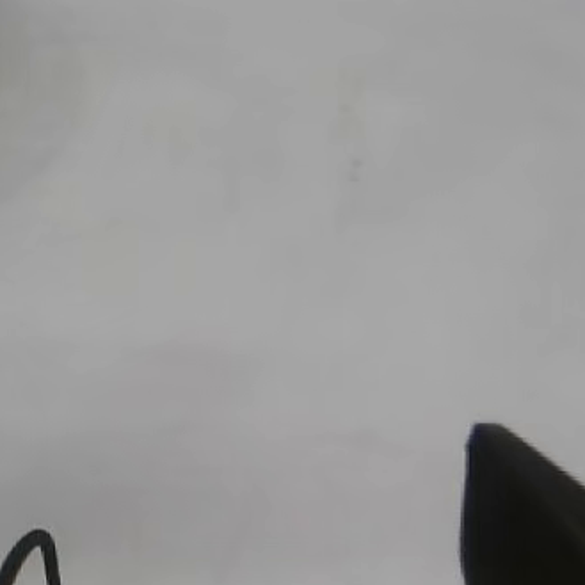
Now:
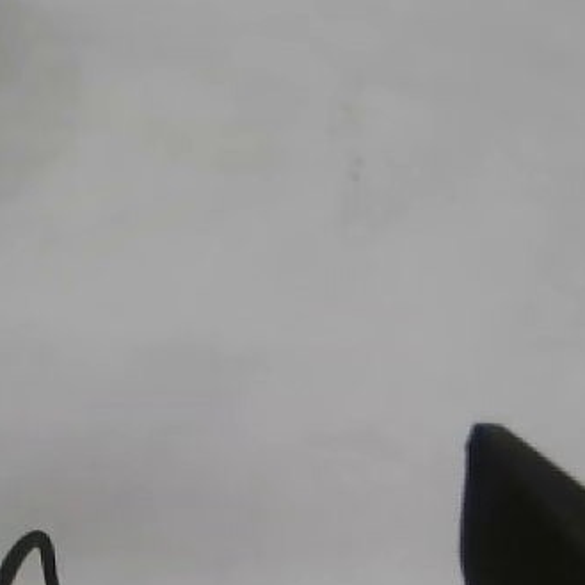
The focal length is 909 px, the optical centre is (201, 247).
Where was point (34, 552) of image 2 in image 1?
[36, 551]
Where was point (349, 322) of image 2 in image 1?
[348, 322]
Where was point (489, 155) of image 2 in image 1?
[488, 155]
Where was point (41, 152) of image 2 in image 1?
[41, 152]
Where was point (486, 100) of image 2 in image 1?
[485, 99]
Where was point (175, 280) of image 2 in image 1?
[174, 280]
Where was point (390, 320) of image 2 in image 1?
[389, 320]
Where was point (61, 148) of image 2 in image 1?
[61, 148]
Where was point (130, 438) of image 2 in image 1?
[130, 437]
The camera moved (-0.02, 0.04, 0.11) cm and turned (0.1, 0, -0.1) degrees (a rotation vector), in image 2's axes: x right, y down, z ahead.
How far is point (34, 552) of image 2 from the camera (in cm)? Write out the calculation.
Match in image 1: (36, 551)
Lens distortion: small
Corrected for the turn = (36, 551) rotated by (-0.1, 0, 0.1) degrees = (35, 552)
Disparity in x = 35 − 34 = 1 px, too small to triangulate
Depth ≈ 34.2 cm
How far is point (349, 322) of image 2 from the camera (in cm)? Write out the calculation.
Match in image 1: (348, 322)
Lens distortion: small
Corrected for the turn = (348, 322) rotated by (-0.1, 0, 0.1) degrees = (348, 324)
Disparity in y = 324 − 322 = 2 px, too small to triangulate
Depth ≈ 41.3 cm
